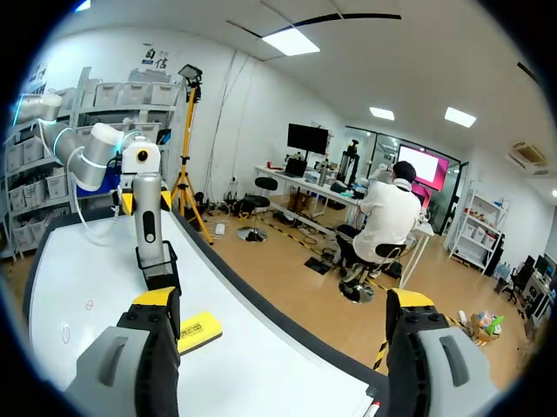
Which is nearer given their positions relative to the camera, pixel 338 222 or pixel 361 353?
pixel 361 353

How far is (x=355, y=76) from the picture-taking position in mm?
2315

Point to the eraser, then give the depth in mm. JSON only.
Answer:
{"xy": [197, 329], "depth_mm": 232}

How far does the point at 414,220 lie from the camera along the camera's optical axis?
3.884 feet

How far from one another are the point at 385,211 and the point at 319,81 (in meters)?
3.19

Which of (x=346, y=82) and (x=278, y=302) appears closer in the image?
(x=278, y=302)

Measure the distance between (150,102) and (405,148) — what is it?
2.71 metres

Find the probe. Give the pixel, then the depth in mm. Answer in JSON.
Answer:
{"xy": [148, 216], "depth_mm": 232}

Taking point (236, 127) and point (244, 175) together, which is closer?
point (236, 127)

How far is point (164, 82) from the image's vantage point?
1201mm

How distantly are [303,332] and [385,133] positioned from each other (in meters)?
5.94

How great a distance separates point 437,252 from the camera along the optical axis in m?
2.71

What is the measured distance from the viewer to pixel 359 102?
3471 millimetres

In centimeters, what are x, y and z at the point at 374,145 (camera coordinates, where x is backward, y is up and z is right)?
(-487.0, 205.7, 281.3)

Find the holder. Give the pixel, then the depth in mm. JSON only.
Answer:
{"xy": [164, 265], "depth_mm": 266}

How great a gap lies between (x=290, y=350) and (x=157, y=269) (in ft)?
0.90

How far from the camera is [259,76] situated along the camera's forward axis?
2.53 m

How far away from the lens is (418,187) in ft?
5.27

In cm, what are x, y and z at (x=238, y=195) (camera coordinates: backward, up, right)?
(-324.6, 29.9, -79.6)

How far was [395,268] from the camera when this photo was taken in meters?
1.95
